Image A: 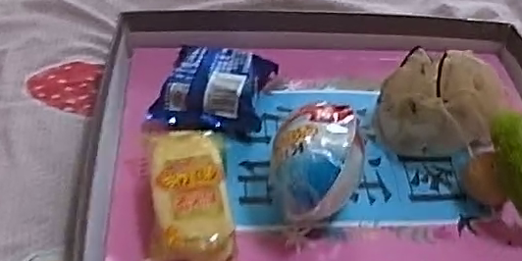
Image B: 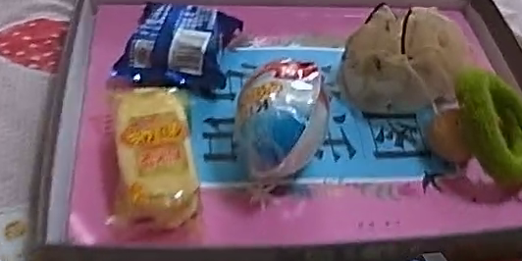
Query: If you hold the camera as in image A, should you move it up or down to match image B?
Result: Down
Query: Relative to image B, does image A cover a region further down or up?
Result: Up
